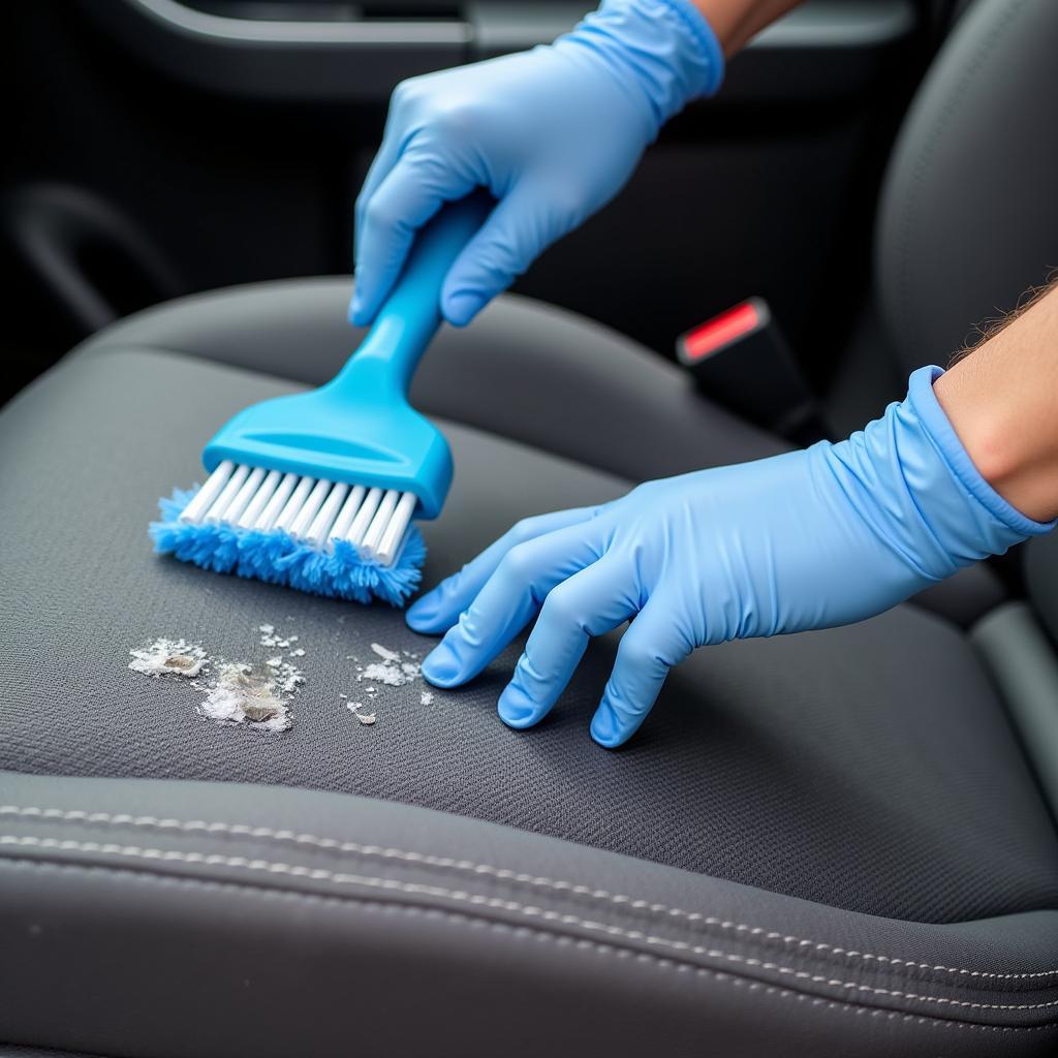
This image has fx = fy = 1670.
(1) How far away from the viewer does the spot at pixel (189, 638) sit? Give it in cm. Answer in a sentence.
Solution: Seen from the camera, the spot at pixel (189, 638) lies at a depth of 53.7 cm.
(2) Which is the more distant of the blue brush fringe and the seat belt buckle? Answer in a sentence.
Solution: Of the blue brush fringe and the seat belt buckle, the more distant from the viewpoint is the seat belt buckle.
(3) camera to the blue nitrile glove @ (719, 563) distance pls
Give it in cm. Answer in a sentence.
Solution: Relative to the camera, the blue nitrile glove @ (719, 563) sits at a depth of 54.7 cm.
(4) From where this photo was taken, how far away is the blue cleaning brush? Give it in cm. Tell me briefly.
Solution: The blue cleaning brush sits 58.4 cm from the camera.
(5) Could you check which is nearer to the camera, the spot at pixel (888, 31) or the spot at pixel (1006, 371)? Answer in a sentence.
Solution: Looking at the spot at pixel (888, 31) and the spot at pixel (1006, 371), what sits nearer the lens is the spot at pixel (1006, 371).
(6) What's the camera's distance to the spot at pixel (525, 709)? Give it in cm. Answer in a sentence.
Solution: The camera is separated from the spot at pixel (525, 709) by 53.9 cm.
